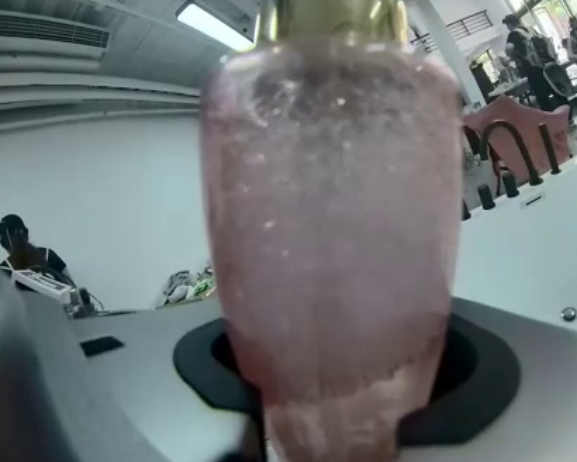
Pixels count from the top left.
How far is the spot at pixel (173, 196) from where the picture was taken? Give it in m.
2.560 m
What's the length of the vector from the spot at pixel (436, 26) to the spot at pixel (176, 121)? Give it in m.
4.117 m
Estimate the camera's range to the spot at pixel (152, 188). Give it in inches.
93.4 in
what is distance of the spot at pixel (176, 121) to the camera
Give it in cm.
276.7 cm
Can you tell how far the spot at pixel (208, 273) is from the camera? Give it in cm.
196.5 cm
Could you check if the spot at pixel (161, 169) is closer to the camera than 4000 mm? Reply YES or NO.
YES
